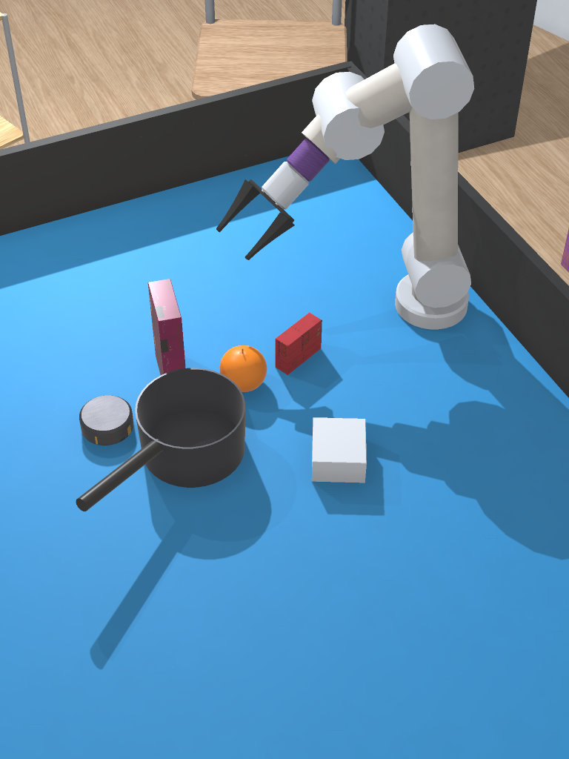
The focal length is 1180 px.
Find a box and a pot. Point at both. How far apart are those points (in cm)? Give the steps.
Box: at (298, 343), depth ≈ 197.9 cm
Pot: at (183, 422), depth ≈ 192.5 cm
Offset across the image ≈ 22.8 cm
Depth offset = 197.9 - 192.5 = 5.4 cm
Straight-line distance = sqrt(offset across the image^2 + depth offset^2) = sqrt(22.8^2 + 5.4^2) = 23.4 cm
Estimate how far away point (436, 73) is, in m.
1.719
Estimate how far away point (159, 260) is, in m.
2.215
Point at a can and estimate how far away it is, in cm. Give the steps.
Location: (106, 420)
Edges: (80, 424), (132, 416)
Size in the image = sqrt((132 - 80)^2 + (424 - 416)^2) = 53 px
Real size ≈ 8.3 cm
Depth = focal length * real size / size in the image = 1180 * 8.3 / 53 = 184.8 cm
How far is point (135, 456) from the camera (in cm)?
174.4
